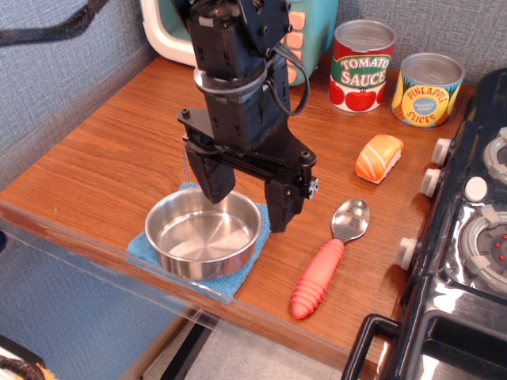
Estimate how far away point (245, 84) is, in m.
0.249
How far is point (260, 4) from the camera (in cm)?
24.4
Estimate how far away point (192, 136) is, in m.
0.326
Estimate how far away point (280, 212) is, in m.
0.295
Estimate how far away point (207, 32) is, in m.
0.239
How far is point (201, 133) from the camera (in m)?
0.303
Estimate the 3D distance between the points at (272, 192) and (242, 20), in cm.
10.0
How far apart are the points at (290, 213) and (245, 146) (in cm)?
6.2
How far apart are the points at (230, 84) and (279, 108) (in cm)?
4.9
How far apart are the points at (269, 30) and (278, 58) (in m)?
0.029
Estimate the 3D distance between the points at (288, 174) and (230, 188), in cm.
8.3
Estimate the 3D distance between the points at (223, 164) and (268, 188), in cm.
6.1
